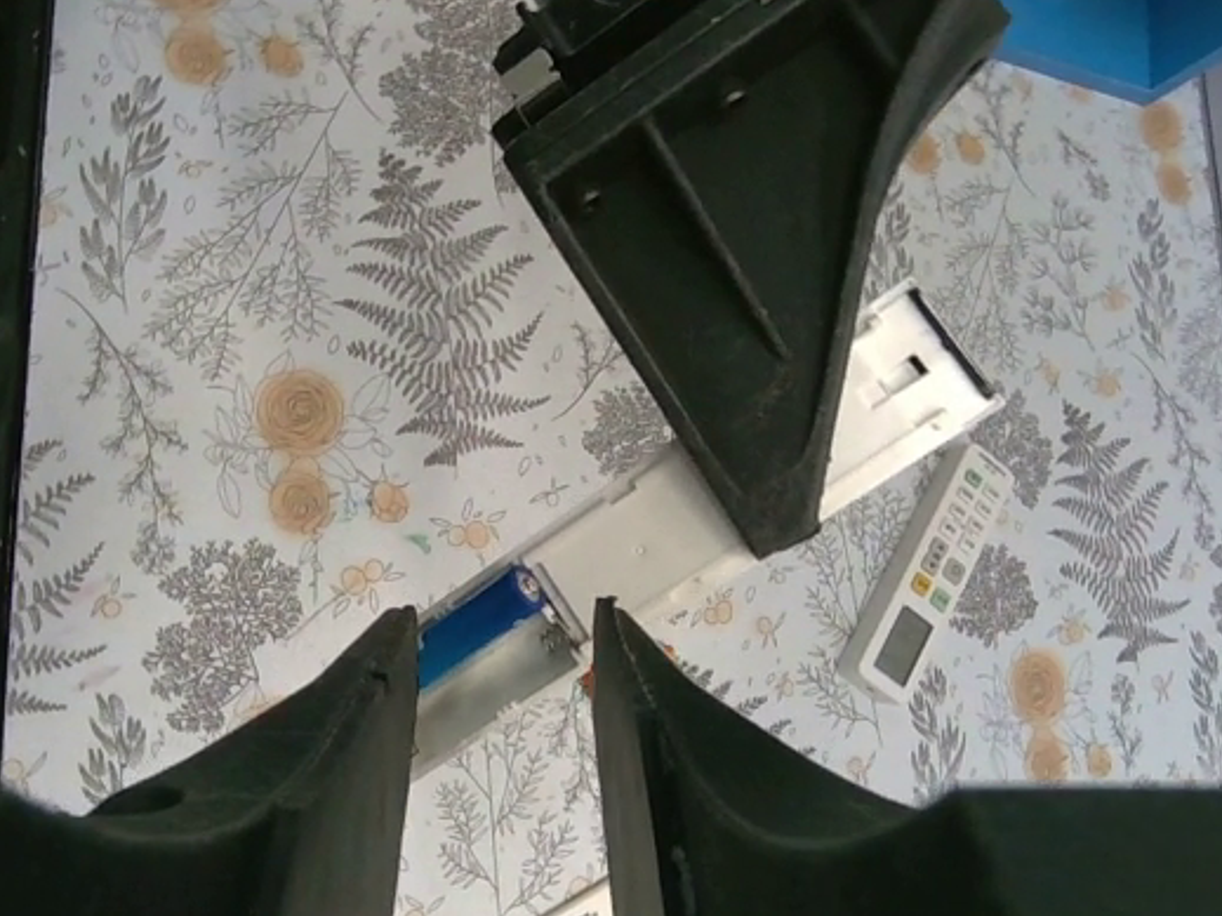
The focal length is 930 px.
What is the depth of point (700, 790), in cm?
7.6
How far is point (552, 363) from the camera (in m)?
0.456
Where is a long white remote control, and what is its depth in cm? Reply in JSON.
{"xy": [907, 613], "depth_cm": 47.3}
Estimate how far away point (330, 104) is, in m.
0.442
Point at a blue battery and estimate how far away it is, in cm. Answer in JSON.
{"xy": [509, 601], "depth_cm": 18.6}
